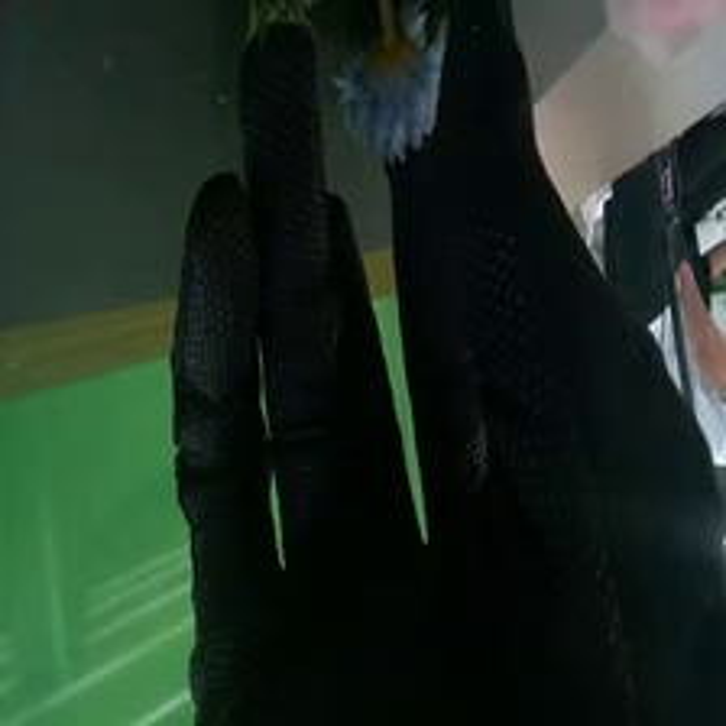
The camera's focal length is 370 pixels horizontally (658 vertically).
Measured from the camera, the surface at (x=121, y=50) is 11.3 centimetres away.
